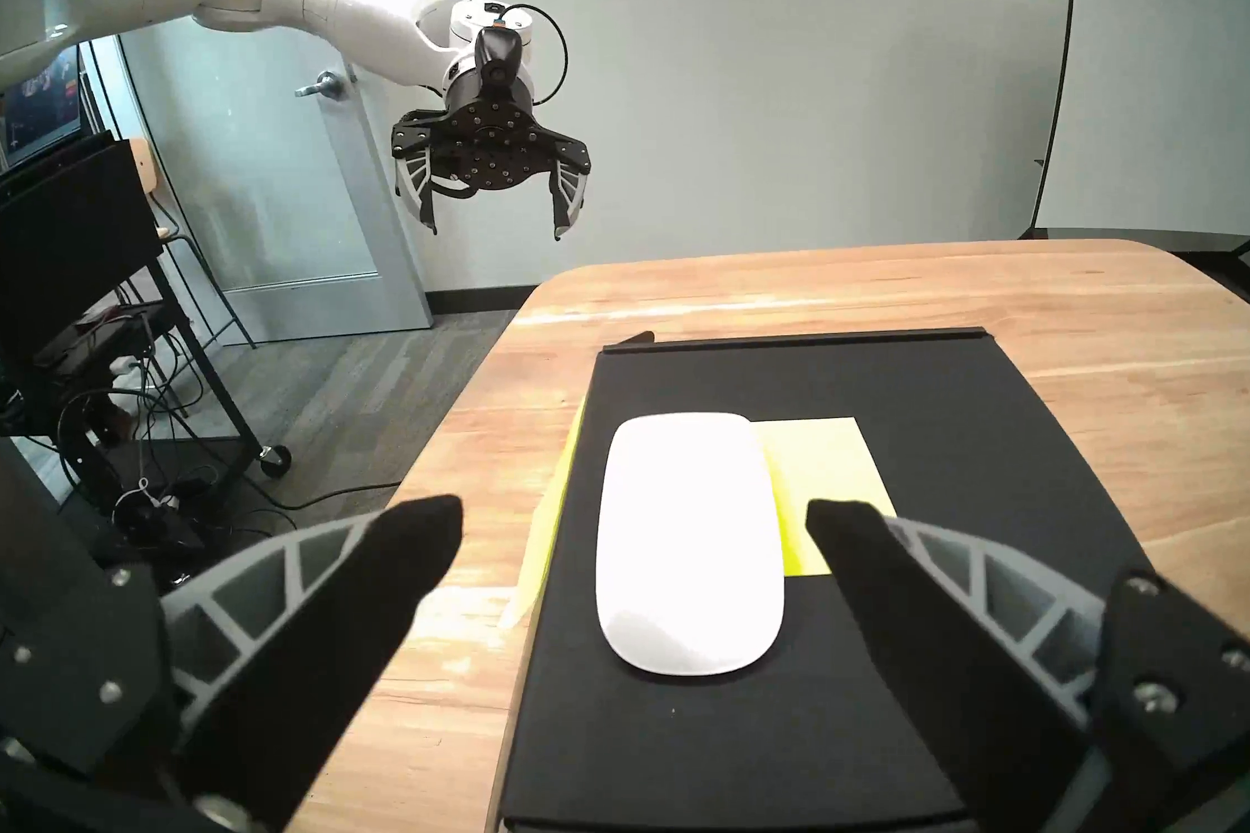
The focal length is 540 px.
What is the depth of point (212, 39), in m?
1.633
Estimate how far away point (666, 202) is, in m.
1.962
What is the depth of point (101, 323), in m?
1.075
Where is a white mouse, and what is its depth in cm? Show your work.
Location: (690, 538)
Endpoints: (597, 544), (780, 544)
Apparent size = 780 - 597 = 183 px
True size: about 5.8 cm
Depth = focal length * true size / apparent size = 540 * 5.8 / 183 = 17.1 cm
